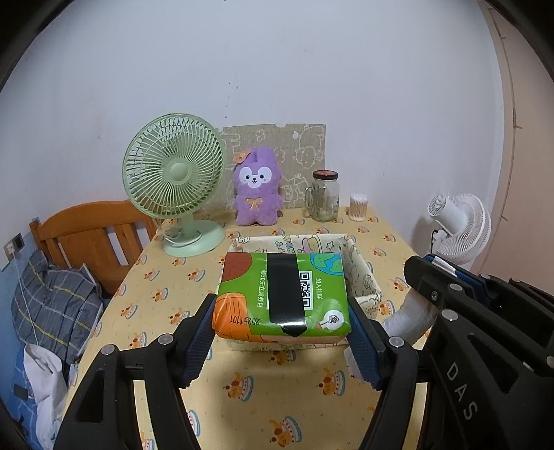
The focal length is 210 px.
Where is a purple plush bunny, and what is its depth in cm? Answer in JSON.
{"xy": [258, 202], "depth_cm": 56.9}
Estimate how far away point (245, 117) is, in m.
0.548
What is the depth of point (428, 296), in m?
0.089
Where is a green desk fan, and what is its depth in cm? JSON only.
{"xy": [173, 160], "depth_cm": 33.3}
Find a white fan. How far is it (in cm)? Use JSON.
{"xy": [456, 224], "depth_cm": 57.1}
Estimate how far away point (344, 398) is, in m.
0.198
